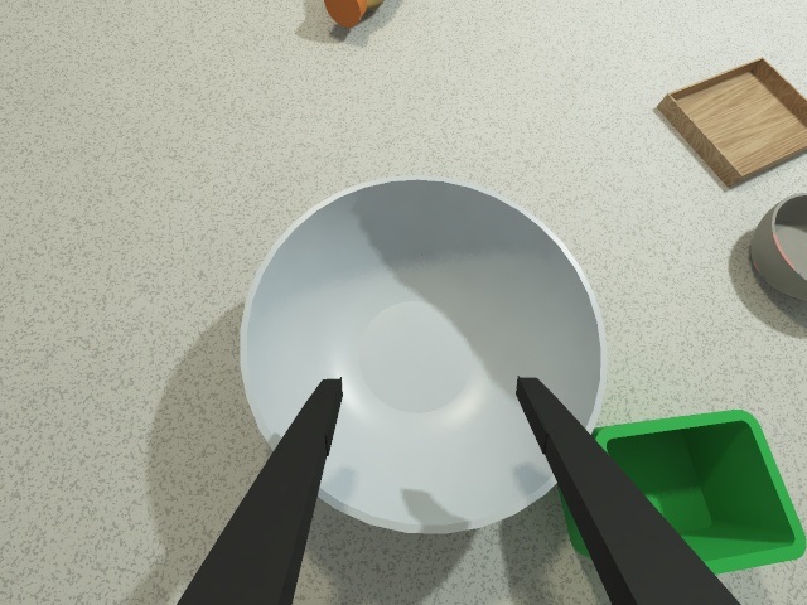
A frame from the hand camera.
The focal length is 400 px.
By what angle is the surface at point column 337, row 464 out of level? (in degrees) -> 58°
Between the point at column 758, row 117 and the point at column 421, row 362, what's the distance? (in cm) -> 34.7 centimeters
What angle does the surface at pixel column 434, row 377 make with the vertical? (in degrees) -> 90°
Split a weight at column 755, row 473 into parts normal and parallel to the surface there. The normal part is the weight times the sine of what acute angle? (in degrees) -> 0°
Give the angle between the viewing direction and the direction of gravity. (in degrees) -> 21°
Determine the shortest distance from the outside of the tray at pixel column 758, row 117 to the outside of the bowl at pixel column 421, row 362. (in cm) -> 19.3 centimeters
